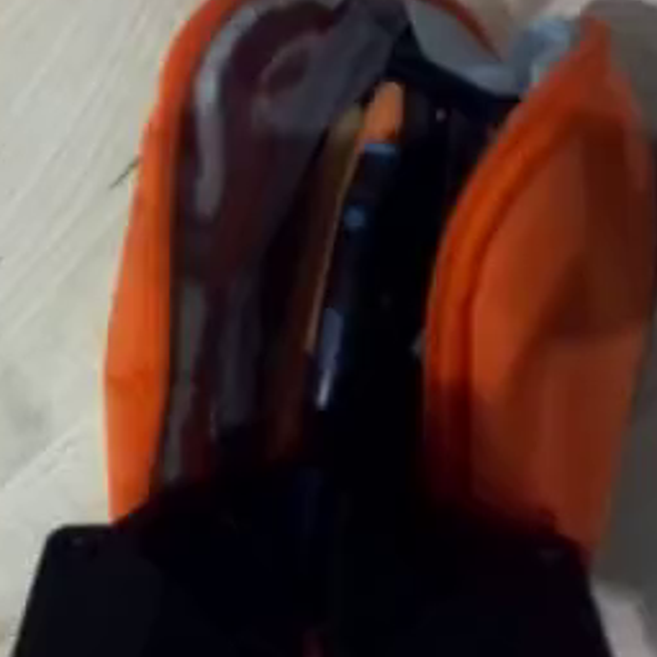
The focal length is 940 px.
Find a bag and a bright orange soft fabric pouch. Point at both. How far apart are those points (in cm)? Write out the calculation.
Bag: pixel (529, 314), depth ≈ 16.5 cm
Bright orange soft fabric pouch: pixel (545, 265), depth ≈ 16.6 cm
Offset in the image plane ≈ 0.9 cm
Depth offset = 16.6 − 16.5 = 0.1 cm
Total distance = √(offset in the image plane² + depth offset²) = √(0.9² + 0.1²) = 0.9 cm
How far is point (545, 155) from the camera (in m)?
0.16
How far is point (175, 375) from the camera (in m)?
0.18
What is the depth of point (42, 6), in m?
0.27
